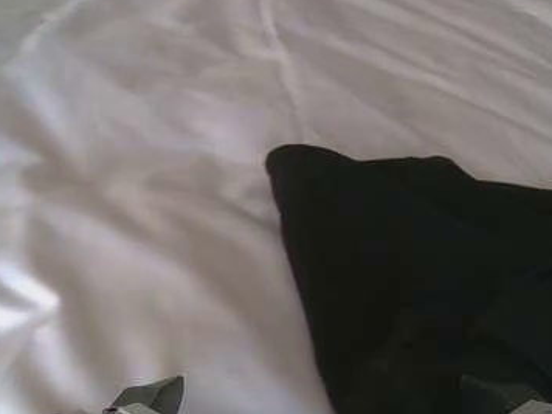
distance from camera to the spot at <400, 113>? A rough figure will do. ~48cm
What is the depth value of the spot at <448, 127>? A rough figure will do. ~48cm
From where this photo was taken, how far away is the spot at <453, 175>? A rough figure will do. ~39cm
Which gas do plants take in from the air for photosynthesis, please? Carbon dioxide
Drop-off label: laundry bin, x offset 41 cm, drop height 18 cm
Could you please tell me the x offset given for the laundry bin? 41 cm
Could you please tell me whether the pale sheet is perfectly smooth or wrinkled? Wrinkled
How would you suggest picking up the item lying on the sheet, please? Pinch a raised fold or edge gently and lift slowly, so the sheet underneath isn't pulled along.
Which of these is closer to the viewer: the shirt at pixel <490, 289> or the spot at <219, 394>? the spot at <219, 394>
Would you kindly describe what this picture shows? A piece of black cloth lies on a wrinkled, whitish sheet, with the tips of a gripper showing at the bottom edge.
